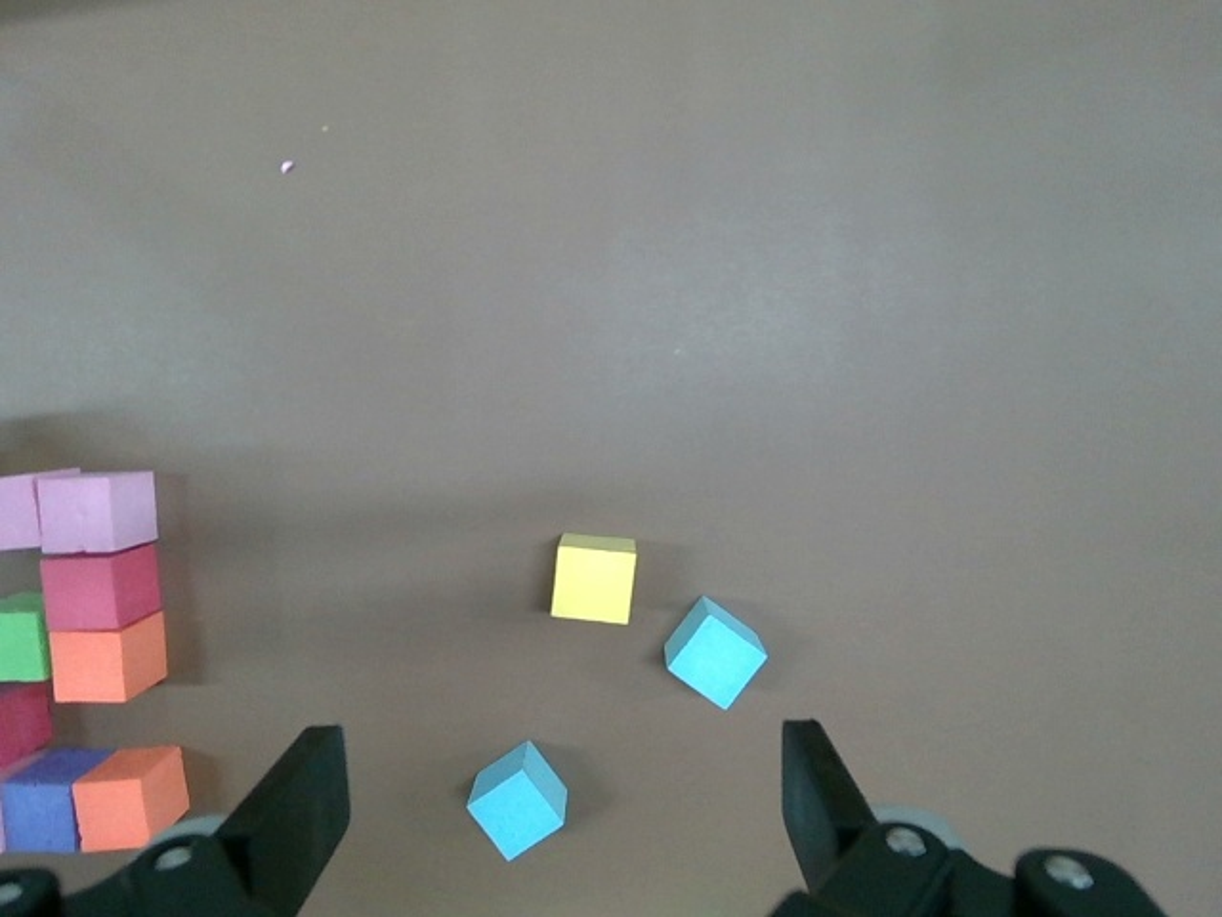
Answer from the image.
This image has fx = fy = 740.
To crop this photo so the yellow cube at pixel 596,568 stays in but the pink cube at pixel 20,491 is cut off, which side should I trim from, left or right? left
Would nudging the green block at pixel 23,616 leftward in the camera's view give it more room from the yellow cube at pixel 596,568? yes
